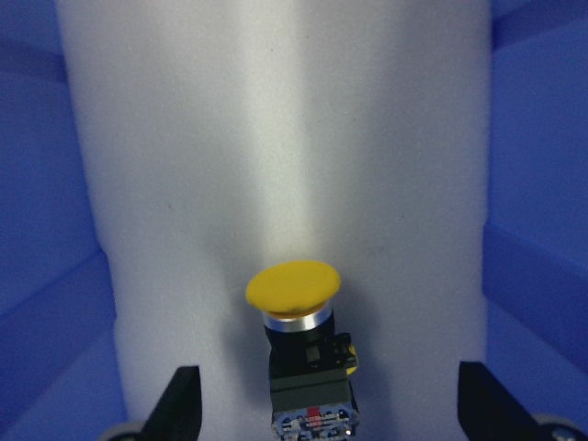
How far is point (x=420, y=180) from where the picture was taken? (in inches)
7 inches.
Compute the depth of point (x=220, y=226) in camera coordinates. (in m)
0.19 metres.
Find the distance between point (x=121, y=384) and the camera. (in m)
0.20 metres.
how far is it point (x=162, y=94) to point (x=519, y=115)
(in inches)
6 inches.
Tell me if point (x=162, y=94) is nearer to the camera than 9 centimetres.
No.
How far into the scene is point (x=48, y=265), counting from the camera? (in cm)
15 centimetres.
